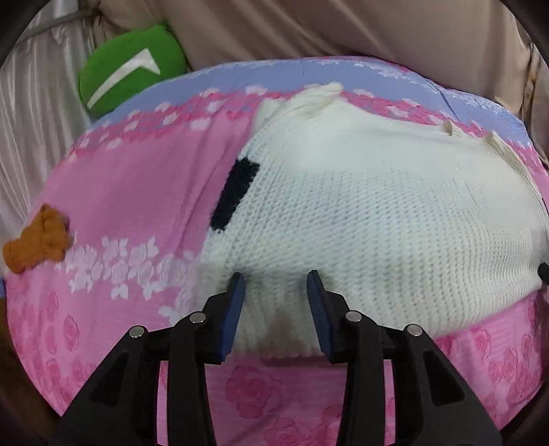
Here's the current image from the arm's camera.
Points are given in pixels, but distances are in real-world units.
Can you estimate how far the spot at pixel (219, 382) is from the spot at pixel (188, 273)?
8.4 centimeters

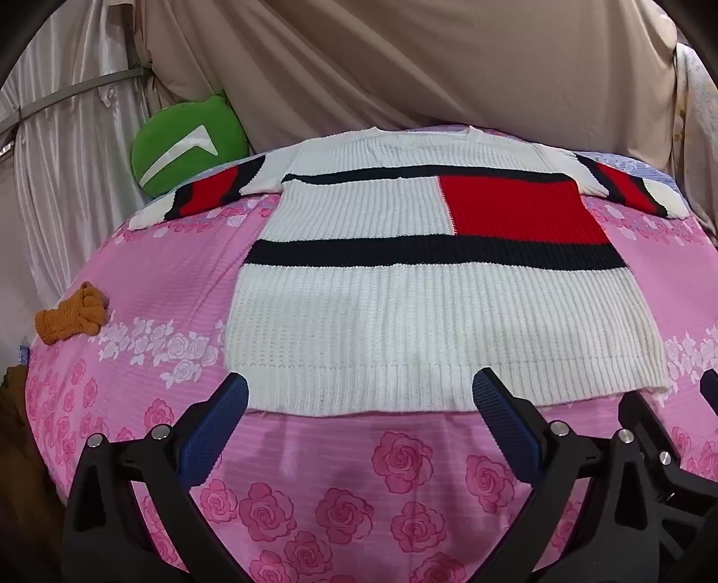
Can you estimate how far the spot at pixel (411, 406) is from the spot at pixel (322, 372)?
6.5 centimeters

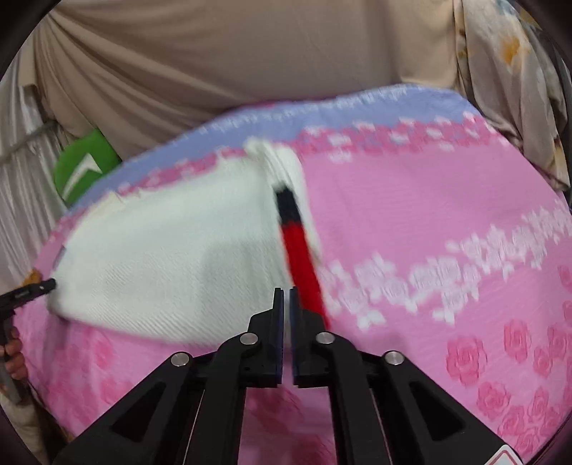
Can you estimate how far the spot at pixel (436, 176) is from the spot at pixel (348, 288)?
20.4 centimeters

